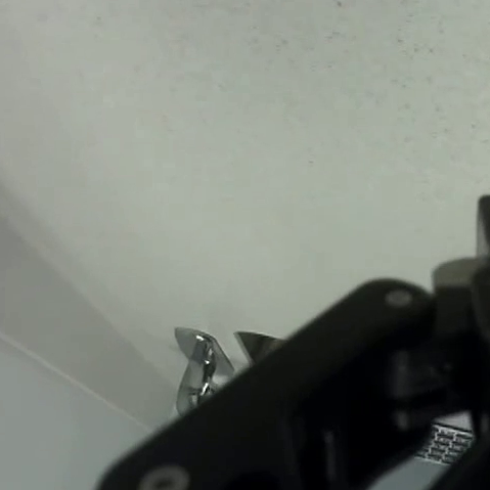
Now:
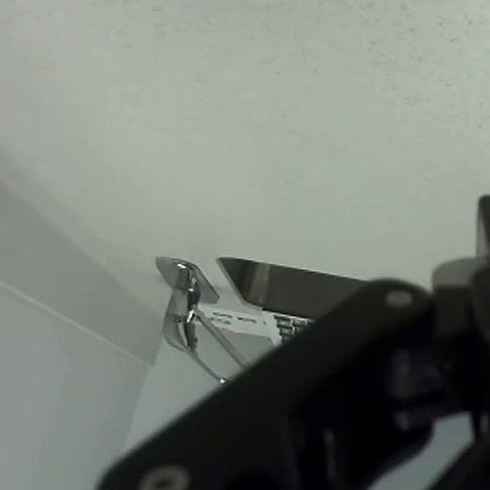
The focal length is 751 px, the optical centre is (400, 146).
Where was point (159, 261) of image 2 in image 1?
[177, 331]
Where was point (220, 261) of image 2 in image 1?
[238, 335]
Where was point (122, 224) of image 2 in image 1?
[144, 293]
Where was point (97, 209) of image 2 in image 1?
[121, 277]
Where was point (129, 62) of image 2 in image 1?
[166, 144]
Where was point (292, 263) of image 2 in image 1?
hidden
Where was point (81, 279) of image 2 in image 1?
[98, 345]
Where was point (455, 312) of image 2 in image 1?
on the gripper
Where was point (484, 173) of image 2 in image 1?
out of view
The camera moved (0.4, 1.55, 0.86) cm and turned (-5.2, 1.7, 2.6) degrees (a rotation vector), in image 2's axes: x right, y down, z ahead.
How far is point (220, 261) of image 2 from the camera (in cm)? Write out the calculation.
Match in image 1: (238, 335)
Lens distortion: small
Without the rotation = (238, 335) rotated by (5.2, -1.7, -2.6) degrees = (225, 272)
Shift in y = 272 − 261 = 11 px
Pixels from centre = 272 − 146 = 126 px
Depth = (focal length × move down − pixels from centre × move ahead) / shift = (751 × 1.55 − 126 × 0.86) / 11 = (1164.05 − 108.36) / 11 = 1055.69 / 11 = 96.0 cm
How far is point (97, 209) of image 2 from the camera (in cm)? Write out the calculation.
Match in image 1: (121, 277)
Lens distortion: small
Without the rotation = (121, 277) rotated by (5.2, -1.7, -2.6) degrees = (104, 222)
Shift in y = 222 − 209 = 13 px
Pixels from centre = 222 − 146 = 76 px
Depth = (focal length × move down − pixels from centre × move ahead) / shift = (751 × 1.55 − 76 × 0.86) / 13 = (1164.05 − 65.36) / 13 = 1098.69 / 13 = 84.5 cm
